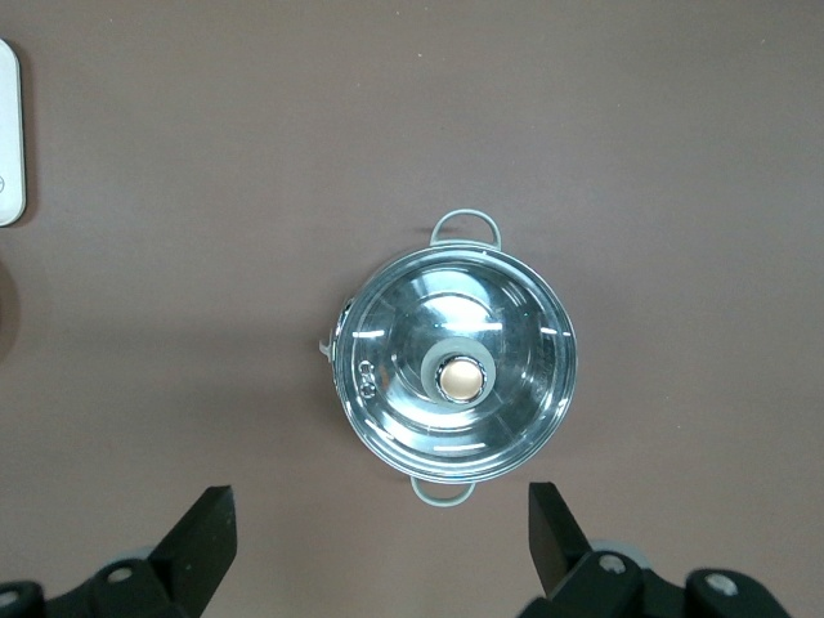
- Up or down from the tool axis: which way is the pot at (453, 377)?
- It's down in the gripper's frame.
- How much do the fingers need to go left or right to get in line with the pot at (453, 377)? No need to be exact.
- Estimate: 5cm to the right.
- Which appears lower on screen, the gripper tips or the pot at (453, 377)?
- The gripper tips are lower in the camera image.
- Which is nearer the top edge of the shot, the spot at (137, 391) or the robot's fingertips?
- The spot at (137, 391) is closer to the top edge than the robot's fingertips.
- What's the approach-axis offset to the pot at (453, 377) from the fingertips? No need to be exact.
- I'd say 28cm.
